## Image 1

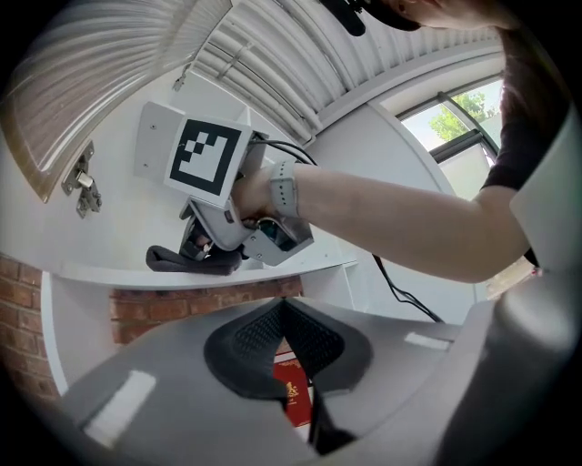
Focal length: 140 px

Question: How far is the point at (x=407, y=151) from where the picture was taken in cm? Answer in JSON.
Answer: {"estimate_cm": 85.9}

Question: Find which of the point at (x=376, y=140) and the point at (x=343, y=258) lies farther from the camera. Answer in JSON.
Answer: {"estimate": "point at (x=376, y=140)"}

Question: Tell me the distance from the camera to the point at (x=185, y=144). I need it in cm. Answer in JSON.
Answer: {"estimate_cm": 8.2}

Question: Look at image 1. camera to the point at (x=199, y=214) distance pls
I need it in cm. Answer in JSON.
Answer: {"estimate_cm": 10.0}

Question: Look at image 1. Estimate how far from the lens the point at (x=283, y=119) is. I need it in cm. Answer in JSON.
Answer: {"estimate_cm": 105.5}

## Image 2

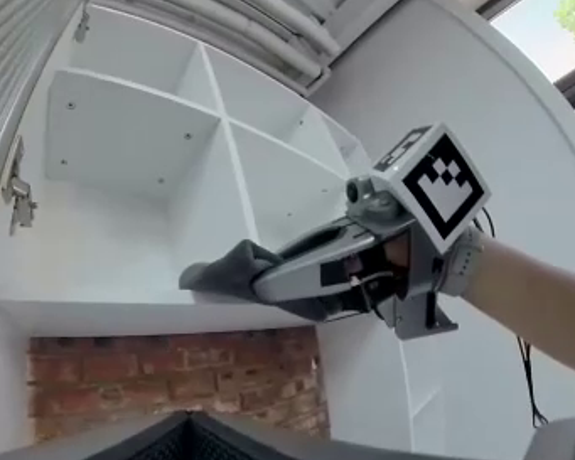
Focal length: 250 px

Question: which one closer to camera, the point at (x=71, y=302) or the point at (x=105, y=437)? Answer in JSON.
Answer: {"estimate": "point at (x=105, y=437)"}

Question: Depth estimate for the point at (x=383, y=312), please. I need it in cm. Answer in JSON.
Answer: {"estimate_cm": 21.8}

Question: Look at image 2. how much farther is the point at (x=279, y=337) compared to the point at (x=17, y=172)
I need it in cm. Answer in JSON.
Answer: {"estimate_cm": 56.1}

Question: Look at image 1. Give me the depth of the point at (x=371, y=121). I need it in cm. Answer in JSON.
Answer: {"estimate_cm": 108.1}

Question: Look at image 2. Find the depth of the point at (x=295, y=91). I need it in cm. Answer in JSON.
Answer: {"estimate_cm": 157.9}

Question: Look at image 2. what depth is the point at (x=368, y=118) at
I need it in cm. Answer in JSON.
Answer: {"estimate_cm": 146.5}

